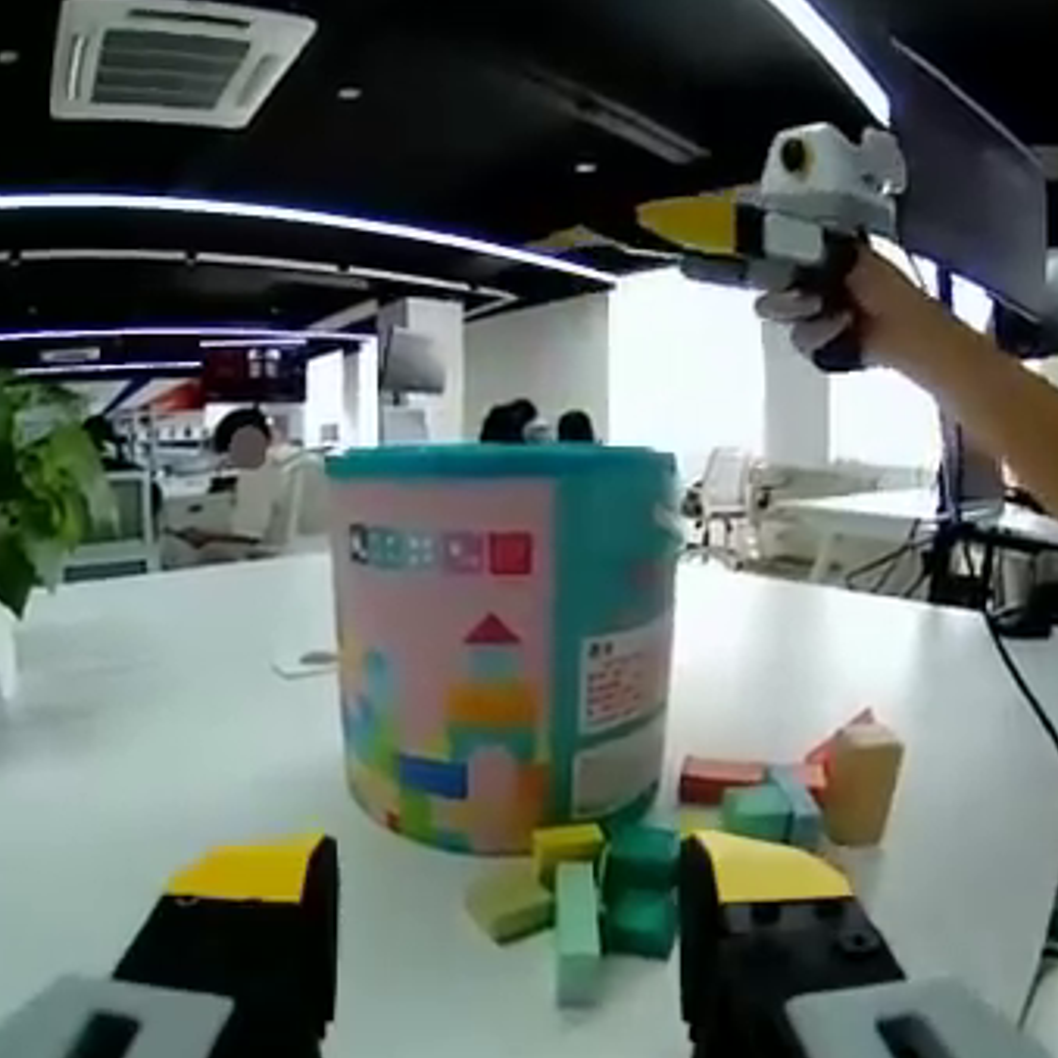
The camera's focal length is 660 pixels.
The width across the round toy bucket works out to 17.0 cm.
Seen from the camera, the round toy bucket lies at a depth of 28.8 cm.
